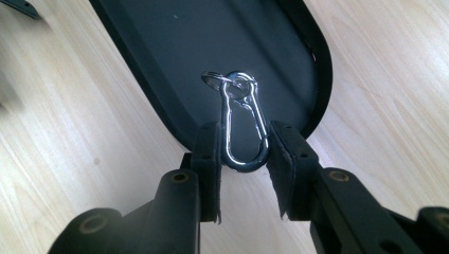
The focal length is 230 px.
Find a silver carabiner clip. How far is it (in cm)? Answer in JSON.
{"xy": [236, 87], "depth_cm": 11.2}
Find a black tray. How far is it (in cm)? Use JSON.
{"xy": [180, 39], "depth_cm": 22.3}
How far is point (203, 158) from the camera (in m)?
0.08
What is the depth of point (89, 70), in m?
0.23
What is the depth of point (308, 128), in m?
0.20
